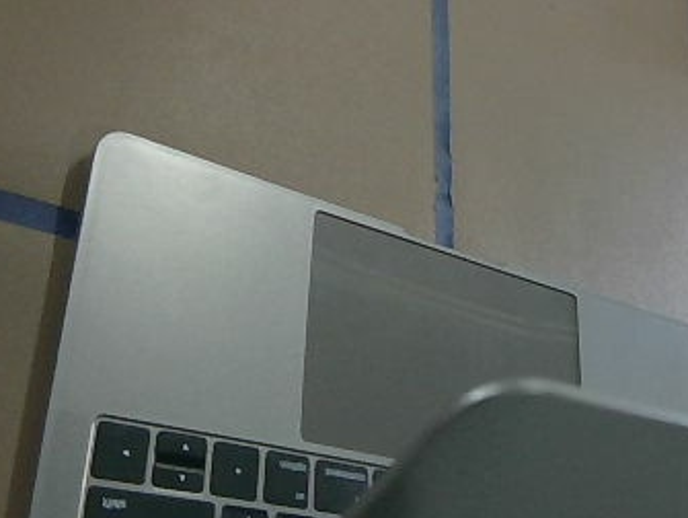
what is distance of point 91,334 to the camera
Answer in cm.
28.9 cm

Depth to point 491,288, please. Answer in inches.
15.5 in

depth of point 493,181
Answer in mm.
426 mm

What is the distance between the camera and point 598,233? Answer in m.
0.457 m

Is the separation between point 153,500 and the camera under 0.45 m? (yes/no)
Yes

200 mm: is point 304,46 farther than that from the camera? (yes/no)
Yes

